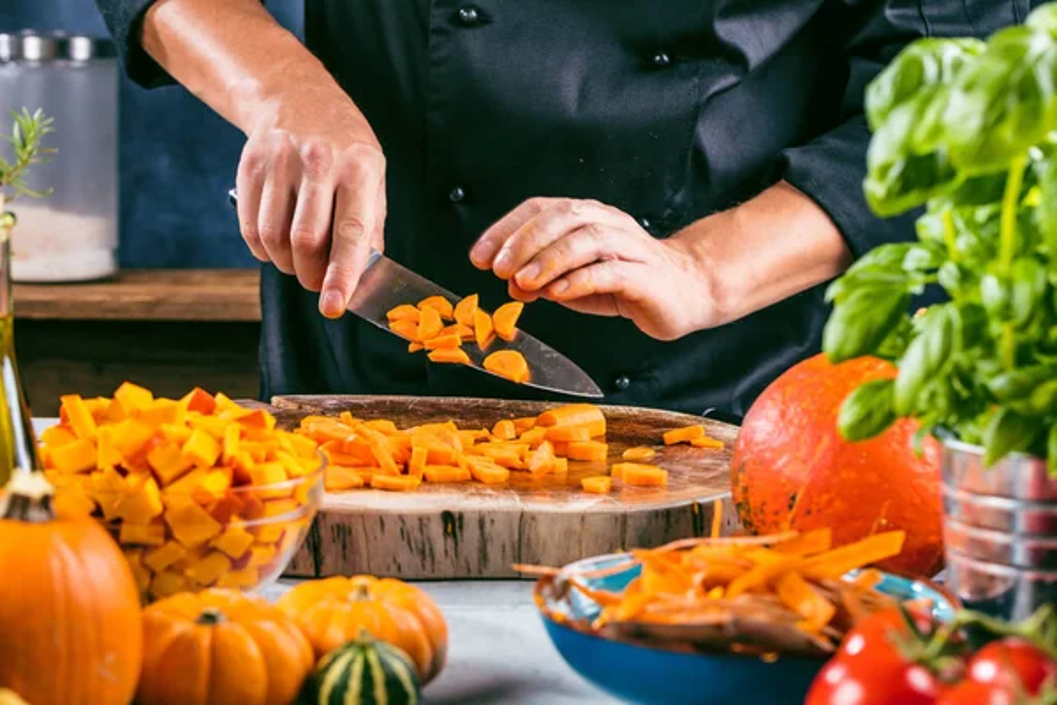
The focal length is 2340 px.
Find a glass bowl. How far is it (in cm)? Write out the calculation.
Pixel: (222, 538)
Edges: (131, 566), (317, 508)
Size in the image = sqrt((317 - 131)**2 + (566 - 508)**2) = 195 px
Physical size ~ 12.5 cm
Distance from the camera = focal length * physical size / size in the image = 2340 * 12.5 / 195 = 150.0 cm
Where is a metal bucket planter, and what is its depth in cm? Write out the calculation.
Pixel: (999, 531)
Edges: (980, 448), (1017, 617)
Size in the image = sqrt((1017 - 980)**2 + (617 - 448)**2) = 173 px
Physical size ~ 10.0 cm
Distance from the camera = focal length * physical size / size in the image = 2340 * 10.0 / 173 = 135.3 cm
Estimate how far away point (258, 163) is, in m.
2.01
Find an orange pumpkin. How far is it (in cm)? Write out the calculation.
Pixel: (835, 467)
Edges: (749, 409), (941, 536)
Size in the image = sqrt((941 - 749)**2 + (536 - 409)**2) = 230 px
Physical size ~ 15.7 cm
Distance from the camera = focal length * physical size / size in the image = 2340 * 15.7 / 230 = 159.7 cm
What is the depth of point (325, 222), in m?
1.98
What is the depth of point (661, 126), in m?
2.26
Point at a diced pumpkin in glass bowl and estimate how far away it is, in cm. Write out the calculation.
Pixel: (185, 485)
Edges: (41, 436), (309, 524)
Size in the image = sqrt((309 - 41)**2 + (524 - 436)**2) = 282 px
Physical size ~ 18.1 cm
Distance from the camera = focal length * physical size / size in the image = 2340 * 18.1 / 282 = 150.2 cm
